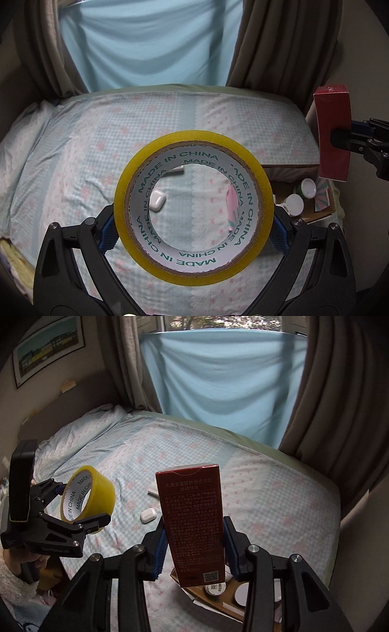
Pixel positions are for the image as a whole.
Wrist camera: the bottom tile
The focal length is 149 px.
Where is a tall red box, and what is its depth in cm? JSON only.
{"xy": [192, 522], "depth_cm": 9.6}
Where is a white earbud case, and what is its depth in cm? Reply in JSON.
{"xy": [147, 515], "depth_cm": 49.7}
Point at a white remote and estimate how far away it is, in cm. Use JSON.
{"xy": [153, 492], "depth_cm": 55.9}
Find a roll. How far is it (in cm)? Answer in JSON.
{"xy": [102, 500], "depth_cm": 15.5}
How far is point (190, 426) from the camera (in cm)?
82.4
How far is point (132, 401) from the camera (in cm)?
105.1
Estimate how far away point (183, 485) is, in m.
0.09
